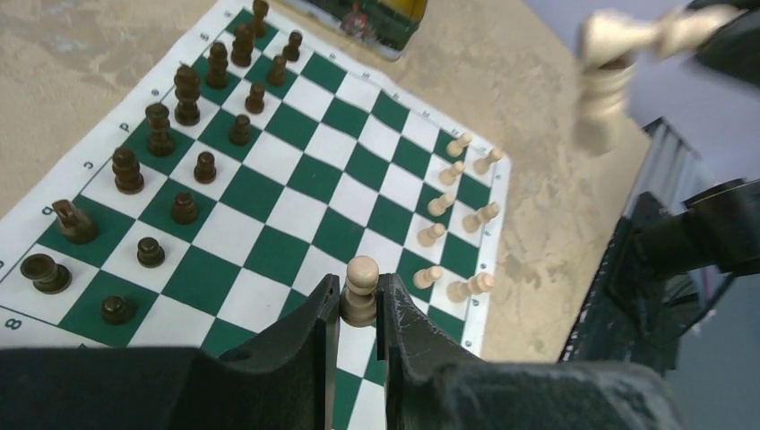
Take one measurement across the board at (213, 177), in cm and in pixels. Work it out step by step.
True span: about 38.2 cm
Endpoints: (51, 171), (507, 188)
Span in pixels = sqrt((507 - 51)^2 + (188 - 171)^2) = 456 px
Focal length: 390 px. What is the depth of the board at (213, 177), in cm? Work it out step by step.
Depth = focal length * true span / span in pixels = 390 * 38.2 / 456 = 32.7 cm
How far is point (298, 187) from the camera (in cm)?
30.9
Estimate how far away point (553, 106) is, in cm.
52.0
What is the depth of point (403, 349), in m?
0.08
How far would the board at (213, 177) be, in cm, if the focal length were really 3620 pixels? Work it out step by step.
Depth = focal length * true span / span in pixels = 3620 * 38.2 / 456 = 303.3 cm
